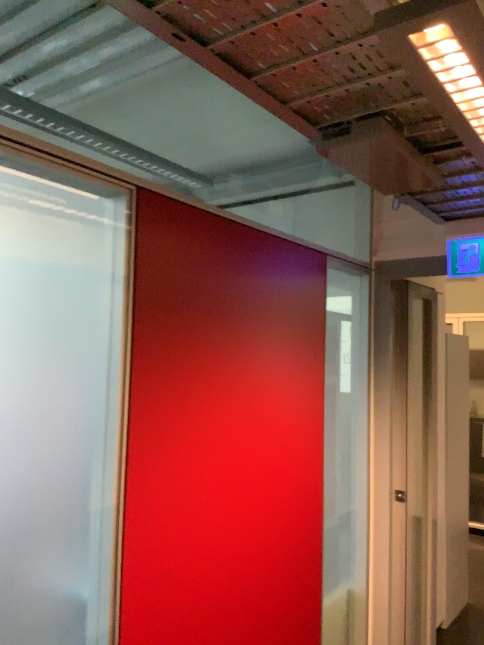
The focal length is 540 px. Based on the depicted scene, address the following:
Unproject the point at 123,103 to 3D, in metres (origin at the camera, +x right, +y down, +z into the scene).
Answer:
(-0.78, -1.42, 3.62)

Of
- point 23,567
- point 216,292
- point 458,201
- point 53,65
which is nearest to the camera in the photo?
point 23,567

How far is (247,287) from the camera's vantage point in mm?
1786

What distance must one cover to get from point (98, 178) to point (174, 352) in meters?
0.50

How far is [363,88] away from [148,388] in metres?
0.90

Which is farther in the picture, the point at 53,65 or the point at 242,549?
the point at 53,65

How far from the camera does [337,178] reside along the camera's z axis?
9.37 feet

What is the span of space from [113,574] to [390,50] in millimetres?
1309

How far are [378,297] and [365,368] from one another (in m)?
0.35

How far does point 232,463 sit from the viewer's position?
1.70 metres

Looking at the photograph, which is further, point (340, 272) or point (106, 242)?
point (340, 272)

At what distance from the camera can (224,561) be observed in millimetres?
1657

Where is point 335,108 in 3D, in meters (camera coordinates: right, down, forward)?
(0.23, -0.51, 1.34)

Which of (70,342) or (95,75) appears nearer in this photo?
(70,342)

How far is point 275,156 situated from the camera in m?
3.48

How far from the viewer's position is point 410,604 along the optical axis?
2.81 m

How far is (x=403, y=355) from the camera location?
8.79ft

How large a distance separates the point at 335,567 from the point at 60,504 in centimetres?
159

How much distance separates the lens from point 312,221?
2715 millimetres

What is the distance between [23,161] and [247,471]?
1139mm

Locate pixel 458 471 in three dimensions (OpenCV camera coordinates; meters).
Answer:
(1.43, 1.02, 3.57)

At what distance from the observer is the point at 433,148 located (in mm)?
1598

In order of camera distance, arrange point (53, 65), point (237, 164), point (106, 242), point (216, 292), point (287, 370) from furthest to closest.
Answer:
point (237, 164) > point (53, 65) > point (287, 370) > point (216, 292) > point (106, 242)
